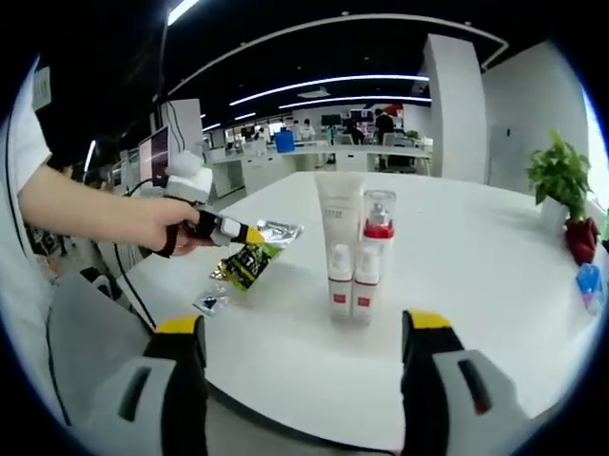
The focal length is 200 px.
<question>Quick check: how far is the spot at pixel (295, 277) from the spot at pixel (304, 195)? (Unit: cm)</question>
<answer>approximately 49 centimetres</answer>
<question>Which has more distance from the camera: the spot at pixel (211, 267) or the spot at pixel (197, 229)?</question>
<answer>the spot at pixel (211, 267)</answer>
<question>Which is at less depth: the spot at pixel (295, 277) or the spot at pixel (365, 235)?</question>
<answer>the spot at pixel (365, 235)</answer>
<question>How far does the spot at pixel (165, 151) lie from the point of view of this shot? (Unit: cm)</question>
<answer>approximately 53 centimetres</answer>
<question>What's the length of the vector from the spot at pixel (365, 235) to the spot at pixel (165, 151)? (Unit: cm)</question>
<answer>approximately 67 centimetres</answer>
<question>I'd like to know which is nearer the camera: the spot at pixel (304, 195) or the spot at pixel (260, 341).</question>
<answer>the spot at pixel (260, 341)</answer>
